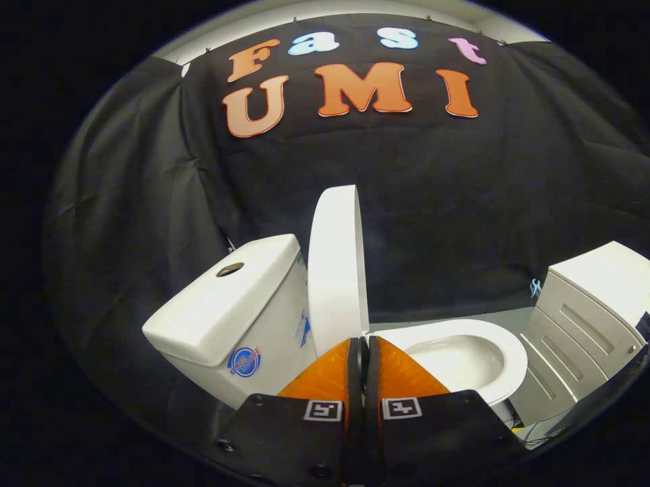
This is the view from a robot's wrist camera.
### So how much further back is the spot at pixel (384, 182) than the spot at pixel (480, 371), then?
51.4 cm

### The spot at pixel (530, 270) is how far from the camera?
85.2 cm

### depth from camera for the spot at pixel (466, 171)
78.4 cm

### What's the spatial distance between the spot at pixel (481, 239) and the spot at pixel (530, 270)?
46.1 cm

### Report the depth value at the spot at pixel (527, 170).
69.4 cm

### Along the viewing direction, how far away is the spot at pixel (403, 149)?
79.5 cm

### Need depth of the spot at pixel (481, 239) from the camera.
87.7 cm

